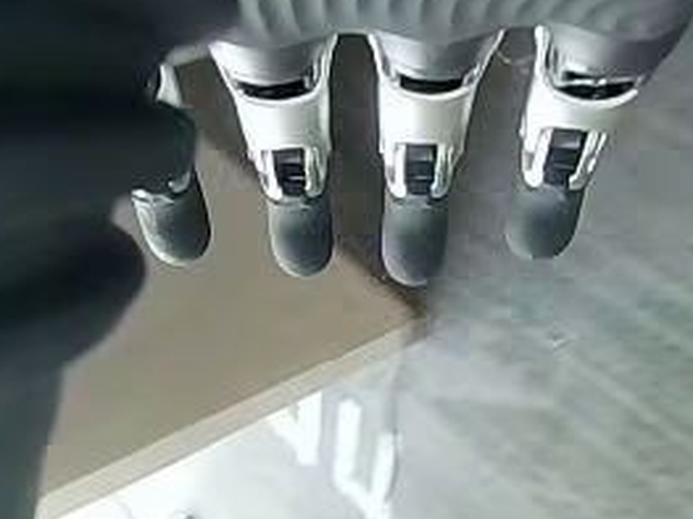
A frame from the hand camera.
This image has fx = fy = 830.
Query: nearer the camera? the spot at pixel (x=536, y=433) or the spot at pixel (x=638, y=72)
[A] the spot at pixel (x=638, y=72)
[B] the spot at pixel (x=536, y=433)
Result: A
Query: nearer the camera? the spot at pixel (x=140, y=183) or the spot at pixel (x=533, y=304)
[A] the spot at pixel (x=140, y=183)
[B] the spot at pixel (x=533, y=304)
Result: A
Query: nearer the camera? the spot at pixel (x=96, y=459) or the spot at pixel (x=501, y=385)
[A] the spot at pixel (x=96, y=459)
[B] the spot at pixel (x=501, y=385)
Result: A
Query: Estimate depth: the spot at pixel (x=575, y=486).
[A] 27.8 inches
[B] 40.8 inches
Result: B
